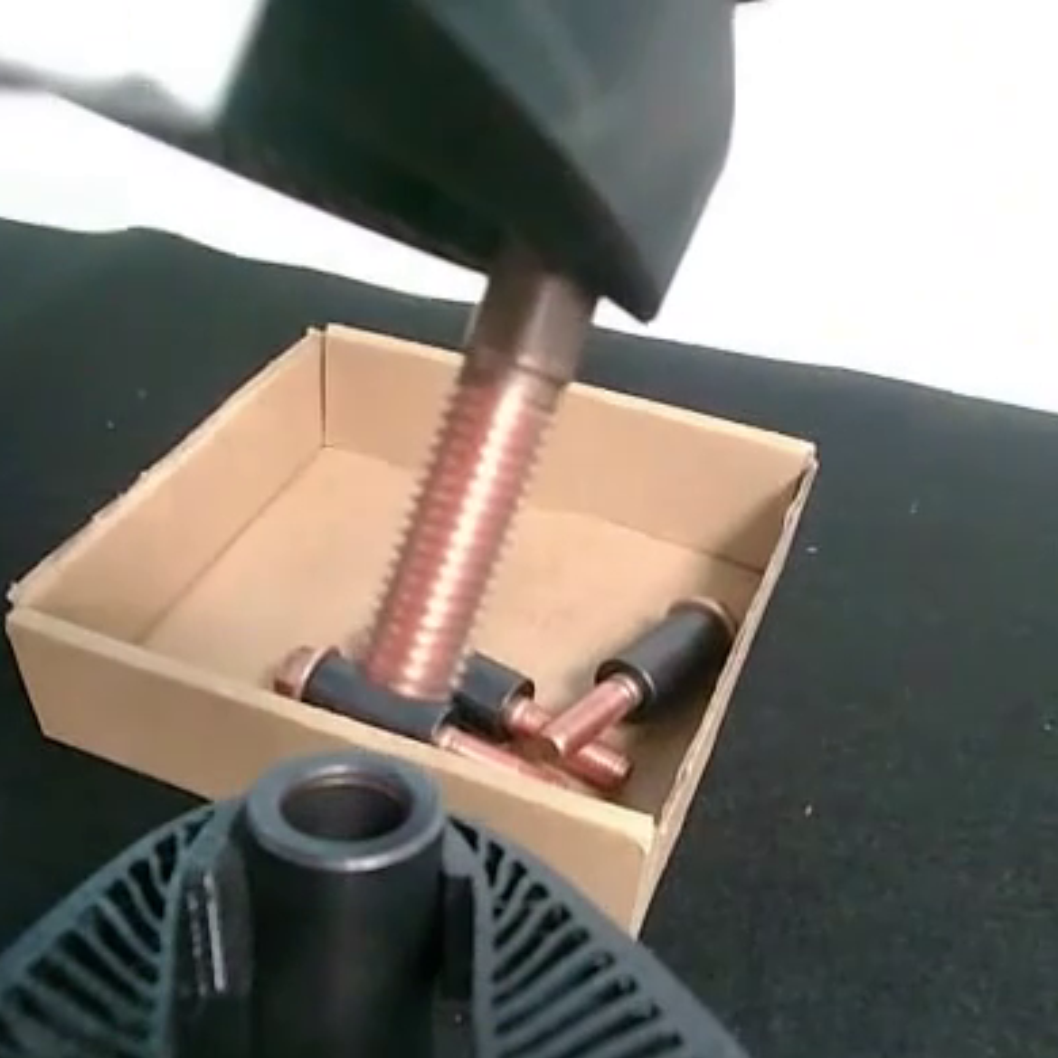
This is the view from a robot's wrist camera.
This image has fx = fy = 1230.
How long is it, the copper bolt at (530, 321)? Tell me briefly.
around 0.044 metres
Report the depth value at the copper bolt at (530, 321). Answer in a sentence.
The camera is 0.115 metres from the copper bolt at (530, 321).
